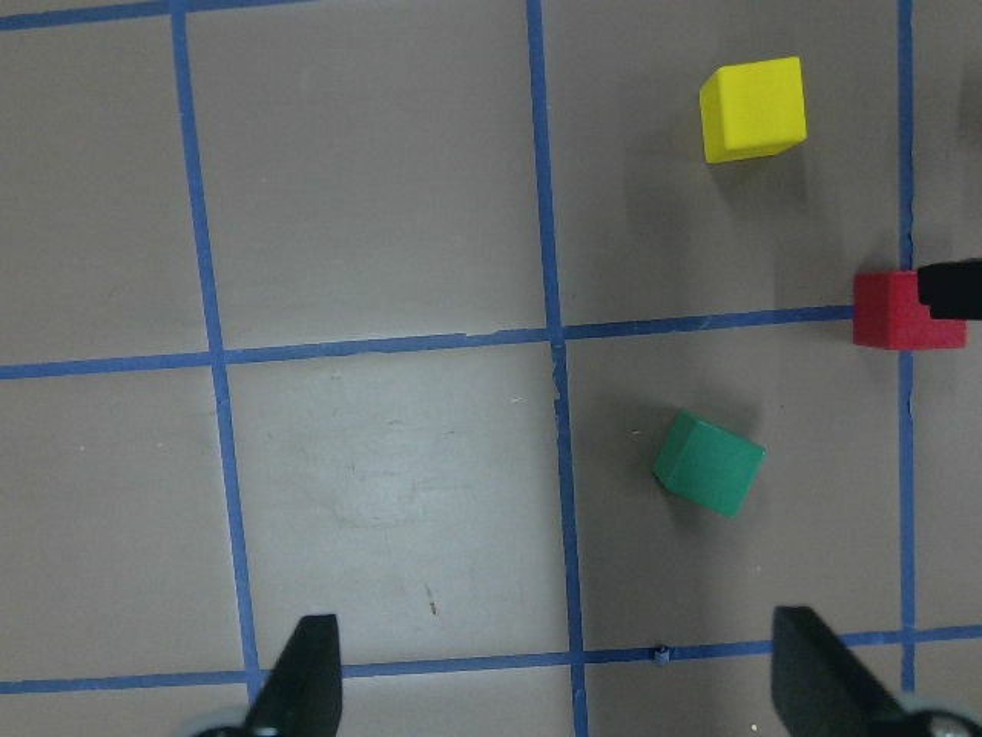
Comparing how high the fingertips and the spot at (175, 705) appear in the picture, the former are higher.
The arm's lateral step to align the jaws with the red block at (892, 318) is 232 mm to the right.
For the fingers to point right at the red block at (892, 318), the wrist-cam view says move up.
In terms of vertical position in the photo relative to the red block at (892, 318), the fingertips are further down.
